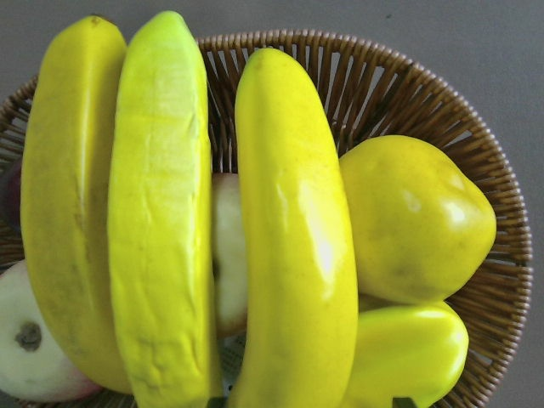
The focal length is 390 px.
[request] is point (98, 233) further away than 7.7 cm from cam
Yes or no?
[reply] Yes.
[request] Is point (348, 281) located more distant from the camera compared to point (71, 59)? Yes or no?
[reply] No.
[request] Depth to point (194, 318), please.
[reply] 14 cm.
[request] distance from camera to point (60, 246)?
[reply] 15 cm.
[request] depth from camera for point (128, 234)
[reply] 14 cm.
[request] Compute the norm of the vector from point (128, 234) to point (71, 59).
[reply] 8 cm.
